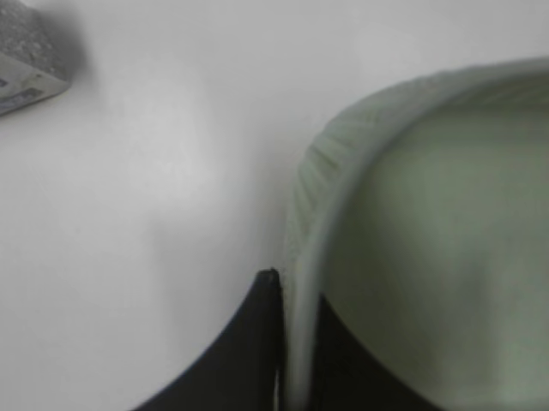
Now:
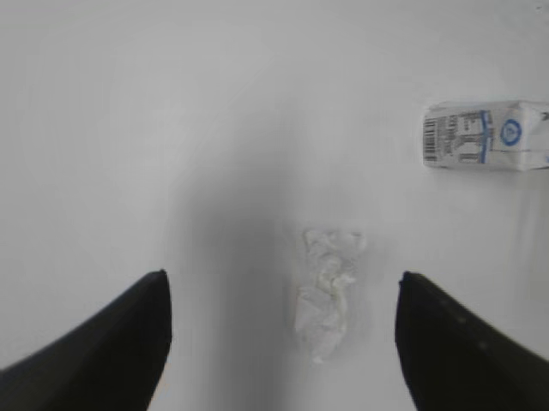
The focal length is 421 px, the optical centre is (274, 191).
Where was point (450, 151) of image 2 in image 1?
out of view
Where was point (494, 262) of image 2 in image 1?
[129, 225]
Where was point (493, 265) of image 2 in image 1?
[130, 231]
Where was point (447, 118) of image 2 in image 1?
out of view
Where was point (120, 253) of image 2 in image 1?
out of view
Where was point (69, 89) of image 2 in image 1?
out of view
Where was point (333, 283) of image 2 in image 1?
out of view
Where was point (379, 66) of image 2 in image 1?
out of view
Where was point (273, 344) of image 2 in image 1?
out of view
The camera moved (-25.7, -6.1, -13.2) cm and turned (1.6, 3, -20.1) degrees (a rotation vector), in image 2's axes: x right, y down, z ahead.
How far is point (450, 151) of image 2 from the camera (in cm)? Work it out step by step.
In image 1: out of view, so can't triangulate
Depth ≈ 27.4 cm
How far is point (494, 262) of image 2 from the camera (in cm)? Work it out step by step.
In image 1: (129, 225)
Lens distortion: small
Without the rotation = (129, 225) rotated by (-1.6, -3, 20.1) degrees = (99, 180)
Disparity in x = 99 − 494 = -395 px
Pixels from centre = 99 − 274 = -175 px
Depth = (focal length × move right − pixels from centre × move ahead) / disparity = (421 × (-25.7) − (-175) × (-13.2)) / (-395) = (-10819.7 − 2310) / (-395) = -13129.7 / (-395) = 33.2 cm
